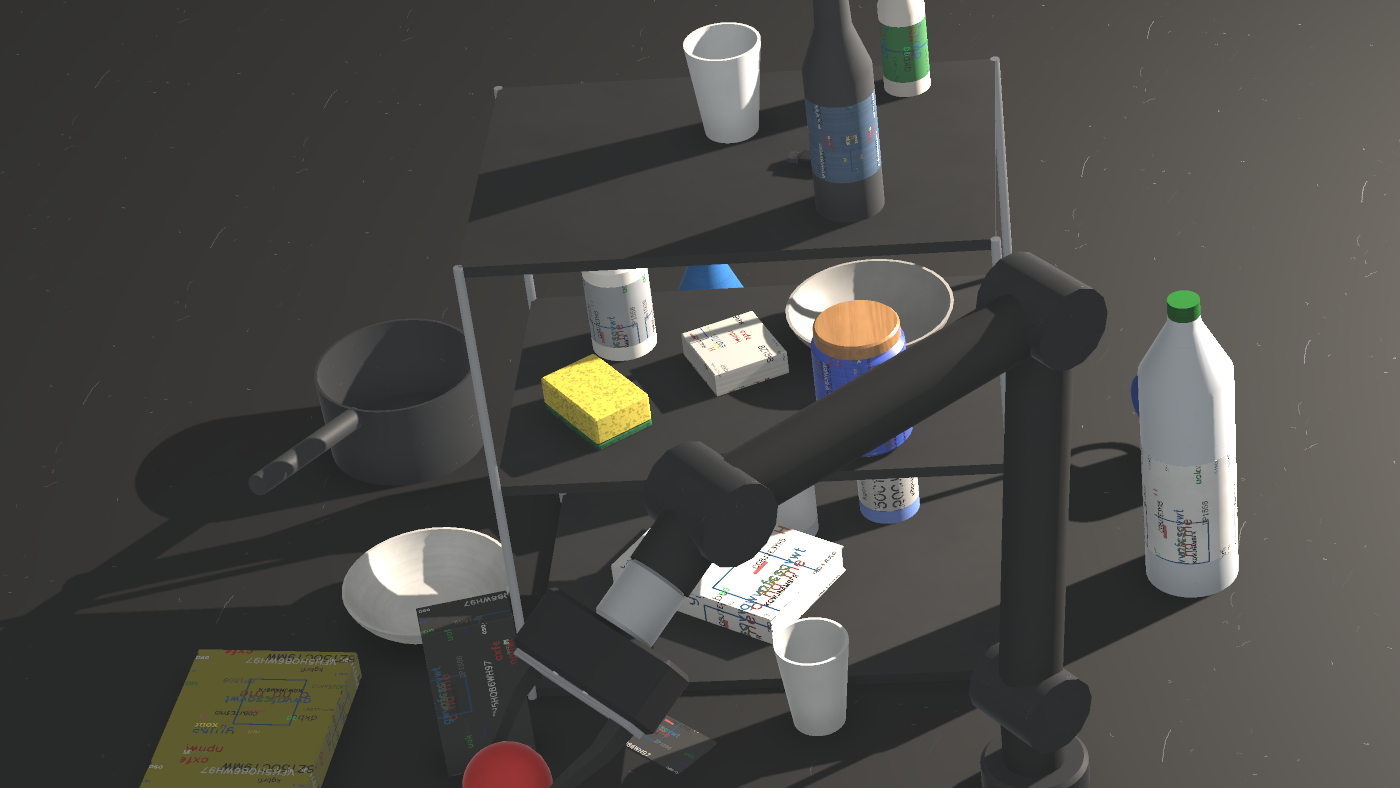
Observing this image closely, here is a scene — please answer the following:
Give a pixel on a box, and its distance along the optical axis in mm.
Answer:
[470, 672], 3146 mm

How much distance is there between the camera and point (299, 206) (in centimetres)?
407.2

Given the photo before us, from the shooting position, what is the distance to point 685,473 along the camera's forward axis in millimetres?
2719

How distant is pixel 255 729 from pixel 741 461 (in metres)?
0.733

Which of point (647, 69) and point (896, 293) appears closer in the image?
point (896, 293)

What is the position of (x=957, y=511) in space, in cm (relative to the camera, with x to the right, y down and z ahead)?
(25.4, 11.6, 343.9)

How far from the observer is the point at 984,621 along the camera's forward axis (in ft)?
10.808

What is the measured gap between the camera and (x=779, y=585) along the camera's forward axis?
332.5 cm

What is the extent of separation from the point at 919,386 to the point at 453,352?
99.6cm

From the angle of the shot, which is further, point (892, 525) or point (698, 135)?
point (892, 525)

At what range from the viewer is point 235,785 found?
3.186 metres

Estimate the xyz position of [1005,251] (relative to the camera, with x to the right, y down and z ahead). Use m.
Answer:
(0.292, -0.136, 3.328)

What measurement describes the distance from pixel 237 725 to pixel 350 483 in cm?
41.8

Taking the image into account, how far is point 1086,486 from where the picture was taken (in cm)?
346.8

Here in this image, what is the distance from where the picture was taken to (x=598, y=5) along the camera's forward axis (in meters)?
4.397

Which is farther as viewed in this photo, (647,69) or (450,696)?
(647,69)

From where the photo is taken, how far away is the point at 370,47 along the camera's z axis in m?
4.371

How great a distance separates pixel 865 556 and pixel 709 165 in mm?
486
